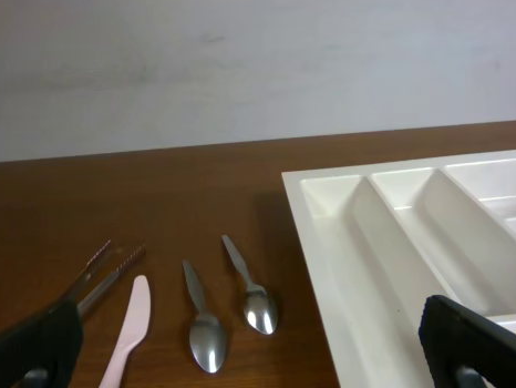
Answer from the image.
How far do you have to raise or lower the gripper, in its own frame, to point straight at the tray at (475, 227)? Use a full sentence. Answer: The TCP, moving up or down in the end effector's frame to center on the tray at (475, 227), needs to go 4.2 in down.
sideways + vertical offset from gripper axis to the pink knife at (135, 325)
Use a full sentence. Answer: Lining up the fingers on the pink knife at (135, 325) means moving them 3.9 in to the left and 6.5 in down.
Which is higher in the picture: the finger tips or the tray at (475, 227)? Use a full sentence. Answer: The tray at (475, 227) is higher in the picture.
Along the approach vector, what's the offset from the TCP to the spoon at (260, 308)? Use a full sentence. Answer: In the pointing direction, the distance still to close between the jaws and the spoon at (260, 308) is 6.0 in.
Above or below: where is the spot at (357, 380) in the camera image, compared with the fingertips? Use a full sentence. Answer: The spot at (357, 380) appears below the fingertips in the camera image.
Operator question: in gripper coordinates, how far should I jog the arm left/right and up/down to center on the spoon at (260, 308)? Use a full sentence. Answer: The sideways and vertical offset from the gripper's axis to the spoon at (260, 308) is 0.2 in to the right and 5.8 in down.
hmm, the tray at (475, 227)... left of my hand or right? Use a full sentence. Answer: With respect to the fingers, the tray at (475, 227) is located on the right.
